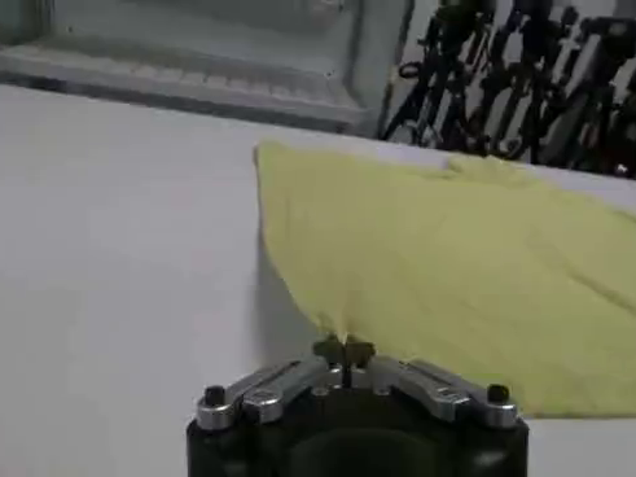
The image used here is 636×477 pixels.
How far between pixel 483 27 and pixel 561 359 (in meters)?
1.012

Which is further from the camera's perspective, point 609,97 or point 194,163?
point 609,97

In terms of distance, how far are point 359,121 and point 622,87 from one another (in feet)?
3.074

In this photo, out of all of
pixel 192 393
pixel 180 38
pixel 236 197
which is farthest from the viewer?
pixel 180 38

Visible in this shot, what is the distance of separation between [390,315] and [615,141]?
4.718 ft

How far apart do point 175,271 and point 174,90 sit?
85.3cm

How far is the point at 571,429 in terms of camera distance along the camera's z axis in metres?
0.252

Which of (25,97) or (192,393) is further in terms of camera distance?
(25,97)

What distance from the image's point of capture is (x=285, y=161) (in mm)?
523

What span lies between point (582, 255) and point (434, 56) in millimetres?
978

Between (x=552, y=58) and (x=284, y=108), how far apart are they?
0.920 m

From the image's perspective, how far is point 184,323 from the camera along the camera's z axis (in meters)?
0.267

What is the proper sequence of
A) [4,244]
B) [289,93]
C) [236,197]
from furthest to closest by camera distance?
[289,93]
[236,197]
[4,244]

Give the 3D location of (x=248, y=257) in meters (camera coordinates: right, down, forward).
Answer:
(-0.056, 0.015, 0.344)

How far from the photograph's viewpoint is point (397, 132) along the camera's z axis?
144.9cm

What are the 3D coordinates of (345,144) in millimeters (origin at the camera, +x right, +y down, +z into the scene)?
(41, -141, 647)

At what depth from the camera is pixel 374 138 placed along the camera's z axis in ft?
3.475

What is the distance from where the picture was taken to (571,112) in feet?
4.680

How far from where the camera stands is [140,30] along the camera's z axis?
4.223 feet

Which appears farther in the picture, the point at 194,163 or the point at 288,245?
the point at 194,163

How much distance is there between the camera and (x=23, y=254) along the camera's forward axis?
294mm

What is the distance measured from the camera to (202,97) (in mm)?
1048

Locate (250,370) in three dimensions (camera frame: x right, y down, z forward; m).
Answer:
(-0.039, 0.076, 0.246)
